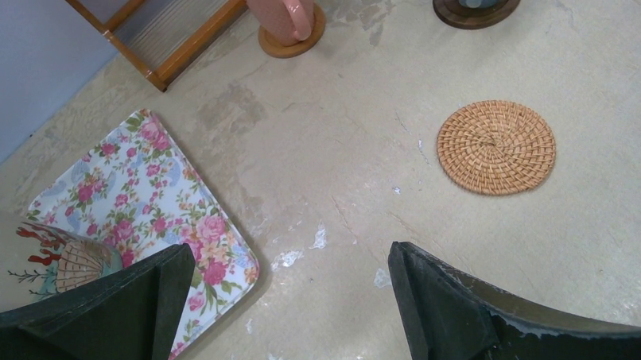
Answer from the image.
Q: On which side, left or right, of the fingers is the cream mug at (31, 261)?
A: That's left.
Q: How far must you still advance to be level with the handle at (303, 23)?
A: I'd say 0.275 m.
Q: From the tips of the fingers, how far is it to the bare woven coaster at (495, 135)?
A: Approximately 0.258 m.
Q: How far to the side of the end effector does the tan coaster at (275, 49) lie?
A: Just about 0.035 m to the left.
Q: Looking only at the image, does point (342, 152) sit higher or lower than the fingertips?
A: Point (342, 152) is higher in the image.
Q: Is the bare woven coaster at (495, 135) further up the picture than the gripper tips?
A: Yes.
